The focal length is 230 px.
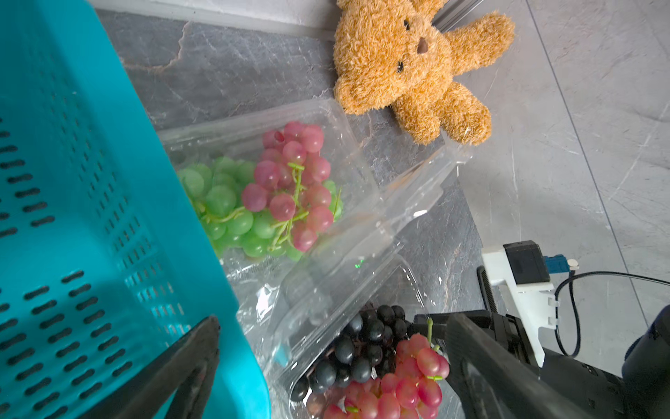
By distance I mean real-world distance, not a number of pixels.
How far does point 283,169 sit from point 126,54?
0.16 m

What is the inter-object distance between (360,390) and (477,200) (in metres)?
0.48

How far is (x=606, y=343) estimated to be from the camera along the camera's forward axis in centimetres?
44.9

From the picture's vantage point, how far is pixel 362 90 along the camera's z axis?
29.7 centimetres

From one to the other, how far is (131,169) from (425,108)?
35.2 cm

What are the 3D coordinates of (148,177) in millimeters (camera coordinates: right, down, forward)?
(-75, -9, 95)

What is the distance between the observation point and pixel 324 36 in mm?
333

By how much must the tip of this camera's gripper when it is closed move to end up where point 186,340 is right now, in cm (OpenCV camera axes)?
(-4.9, -0.7, -1.7)

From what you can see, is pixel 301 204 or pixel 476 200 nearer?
pixel 301 204

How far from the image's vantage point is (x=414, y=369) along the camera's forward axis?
0.632 ft

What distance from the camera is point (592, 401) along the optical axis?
0.575ft

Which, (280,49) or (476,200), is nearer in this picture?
(280,49)

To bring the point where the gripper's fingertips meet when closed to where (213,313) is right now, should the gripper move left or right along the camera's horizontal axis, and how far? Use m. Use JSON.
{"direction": "left", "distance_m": 0.049}

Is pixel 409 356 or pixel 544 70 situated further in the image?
pixel 544 70

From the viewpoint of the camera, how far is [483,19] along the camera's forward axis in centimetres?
36.5

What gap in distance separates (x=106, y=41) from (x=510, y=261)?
29.0 centimetres

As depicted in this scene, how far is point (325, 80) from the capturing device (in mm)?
314

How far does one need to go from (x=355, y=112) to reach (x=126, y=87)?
0.27 m

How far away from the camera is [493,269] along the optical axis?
0.21 metres

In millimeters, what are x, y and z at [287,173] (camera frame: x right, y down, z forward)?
(-33, -19, 169)

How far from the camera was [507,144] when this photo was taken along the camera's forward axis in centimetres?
46.6

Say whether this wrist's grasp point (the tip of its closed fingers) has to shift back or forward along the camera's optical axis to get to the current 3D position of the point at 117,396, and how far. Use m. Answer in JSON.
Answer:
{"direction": "back", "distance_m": 0.037}

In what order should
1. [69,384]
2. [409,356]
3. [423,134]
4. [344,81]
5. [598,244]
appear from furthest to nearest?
[598,244] → [423,134] → [344,81] → [409,356] → [69,384]

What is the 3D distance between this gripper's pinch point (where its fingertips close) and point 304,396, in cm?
15.9

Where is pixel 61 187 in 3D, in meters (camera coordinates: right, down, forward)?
(-0.172, -0.008, 0.148)

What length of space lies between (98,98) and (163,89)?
12.9 centimetres

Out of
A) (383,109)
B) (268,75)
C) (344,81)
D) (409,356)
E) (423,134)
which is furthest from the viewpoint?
(383,109)
